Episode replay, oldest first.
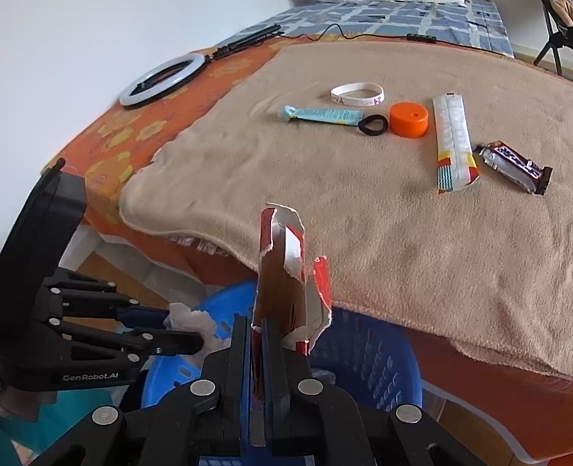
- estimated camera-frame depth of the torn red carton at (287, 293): 12.2 cm
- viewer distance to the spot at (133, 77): 78.1 cm
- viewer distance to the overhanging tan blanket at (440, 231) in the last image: 23.4 cm
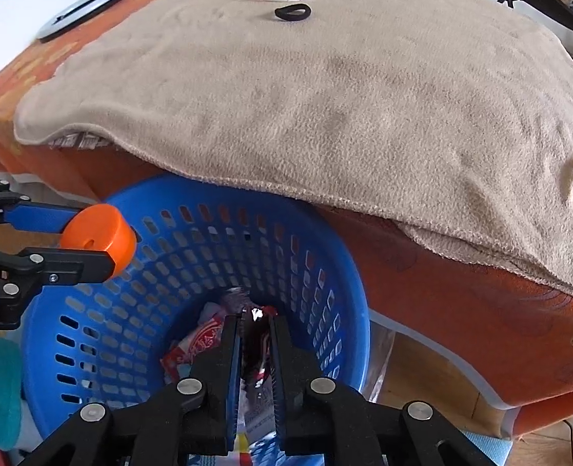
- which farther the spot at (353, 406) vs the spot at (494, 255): The spot at (494, 255)
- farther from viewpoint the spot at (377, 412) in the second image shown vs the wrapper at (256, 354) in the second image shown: The wrapper at (256, 354) in the second image shown
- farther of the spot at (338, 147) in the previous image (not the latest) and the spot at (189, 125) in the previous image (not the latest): The spot at (189, 125) in the previous image (not the latest)
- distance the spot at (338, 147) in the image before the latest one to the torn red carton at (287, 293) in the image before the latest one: 24.1 cm
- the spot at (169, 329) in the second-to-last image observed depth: 20.1 cm
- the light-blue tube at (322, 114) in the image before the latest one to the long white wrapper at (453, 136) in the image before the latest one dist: 15.7 cm
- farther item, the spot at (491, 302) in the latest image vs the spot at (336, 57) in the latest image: The spot at (336, 57) in the latest image
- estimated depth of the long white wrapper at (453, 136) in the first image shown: 28.3 cm
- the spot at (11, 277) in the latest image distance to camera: 9.4 cm
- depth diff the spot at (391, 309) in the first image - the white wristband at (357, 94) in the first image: -19.4 cm
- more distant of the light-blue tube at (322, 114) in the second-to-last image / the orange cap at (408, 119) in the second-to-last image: The light-blue tube
